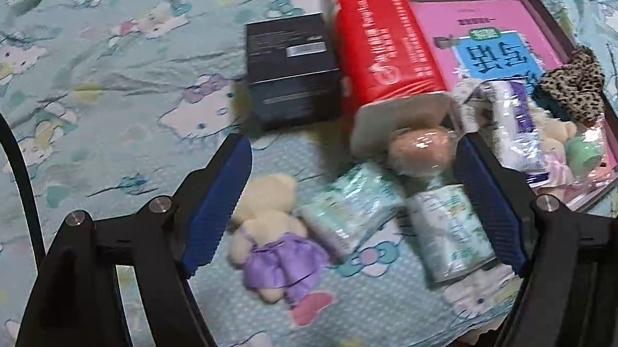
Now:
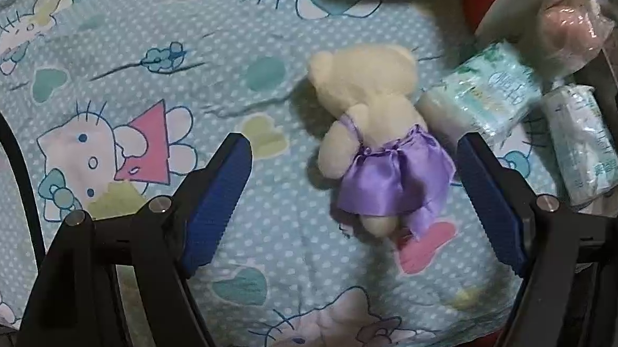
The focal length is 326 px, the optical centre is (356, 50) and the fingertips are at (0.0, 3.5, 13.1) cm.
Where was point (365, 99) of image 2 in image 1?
[254, 215]
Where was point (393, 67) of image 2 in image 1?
[274, 192]
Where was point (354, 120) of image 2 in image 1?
[247, 229]
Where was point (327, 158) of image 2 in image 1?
[233, 252]
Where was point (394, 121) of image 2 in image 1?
[272, 230]
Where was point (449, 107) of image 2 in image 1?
[315, 218]
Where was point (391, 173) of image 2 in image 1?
[272, 262]
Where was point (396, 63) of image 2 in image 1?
[277, 189]
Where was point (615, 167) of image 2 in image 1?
[471, 254]
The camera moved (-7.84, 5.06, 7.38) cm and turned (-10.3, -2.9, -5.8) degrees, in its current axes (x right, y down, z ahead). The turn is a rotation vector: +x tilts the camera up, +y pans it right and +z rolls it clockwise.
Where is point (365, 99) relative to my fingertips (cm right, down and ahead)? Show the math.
In image 1: (254, 215)
Lens distortion: too large to triangulate
Depth: about 15.6 cm
Right of the camera = (x - centre x) * depth / focal length = (365 - 356) * 15.6 / 326 = 0.4 cm
Down from the camera = (y - centre y) * depth / focal length = (99 - 50) * 15.6 / 326 = 2.3 cm
Offset = (right, down, depth) - fingertips = (0.4, 2.3, 15.6) - (0.0, 3.5, 13.1) = (0.4, -1.2, 2.5) cm
Would closing now pinch that exact spot? no
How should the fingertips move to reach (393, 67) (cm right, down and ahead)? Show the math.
In image 1: (274, 192)
Lens distortion: too large to triangulate
Depth: about 16.8 cm
Right of the camera = (x - centre x) * depth / focal length = (393 - 356) * 16.8 / 326 = 1.9 cm
Down from the camera = (y - centre y) * depth / focal length = (67 - 50) * 16.8 / 326 = 0.9 cm
Offset = (right, down, depth) - fingertips = (1.9, 0.9, 16.8) - (0.0, 3.5, 13.1) = (1.9, -2.6, 3.7) cm
Would closing now pinch that exact spot? no
